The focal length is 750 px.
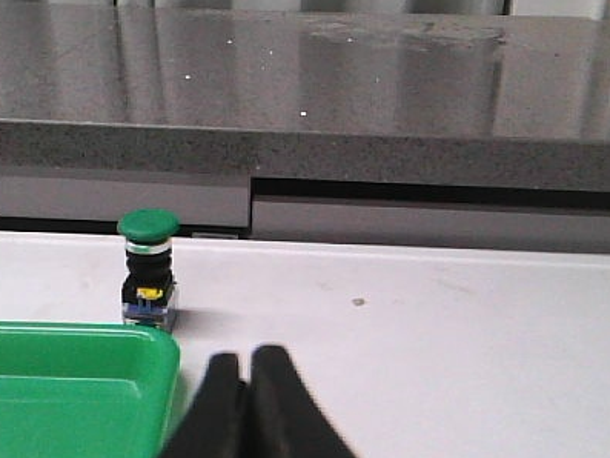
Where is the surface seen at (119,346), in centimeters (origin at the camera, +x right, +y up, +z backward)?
(-10.9, -6.9, -43.7)

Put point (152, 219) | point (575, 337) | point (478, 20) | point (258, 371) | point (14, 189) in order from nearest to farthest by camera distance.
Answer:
point (258, 371) < point (152, 219) < point (575, 337) < point (14, 189) < point (478, 20)

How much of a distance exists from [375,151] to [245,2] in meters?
0.67

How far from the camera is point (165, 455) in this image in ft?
0.28

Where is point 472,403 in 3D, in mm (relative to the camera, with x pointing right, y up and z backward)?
(95, -99, -441)

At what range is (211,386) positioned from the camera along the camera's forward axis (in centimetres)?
10.0

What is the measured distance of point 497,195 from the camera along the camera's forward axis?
61.2 centimetres

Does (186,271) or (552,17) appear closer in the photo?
(186,271)

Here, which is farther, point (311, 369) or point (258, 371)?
point (311, 369)

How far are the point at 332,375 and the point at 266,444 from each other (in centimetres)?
37.5

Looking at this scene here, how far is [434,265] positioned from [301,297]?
0.12 m

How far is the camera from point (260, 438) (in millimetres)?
90

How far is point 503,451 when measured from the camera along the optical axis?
0.41 m

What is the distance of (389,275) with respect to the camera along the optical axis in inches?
22.46

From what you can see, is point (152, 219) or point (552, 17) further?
point (552, 17)

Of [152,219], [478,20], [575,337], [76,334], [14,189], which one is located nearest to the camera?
[76,334]

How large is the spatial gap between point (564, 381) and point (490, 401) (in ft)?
0.17

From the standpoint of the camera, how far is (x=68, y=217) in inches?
24.21

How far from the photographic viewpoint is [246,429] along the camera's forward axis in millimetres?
91

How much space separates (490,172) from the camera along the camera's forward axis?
0.59 metres

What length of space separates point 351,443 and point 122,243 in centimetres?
28.2

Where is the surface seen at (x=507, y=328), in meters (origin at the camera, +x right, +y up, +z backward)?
(0.134, -0.065, -0.514)

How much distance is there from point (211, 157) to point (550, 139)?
10.16 inches
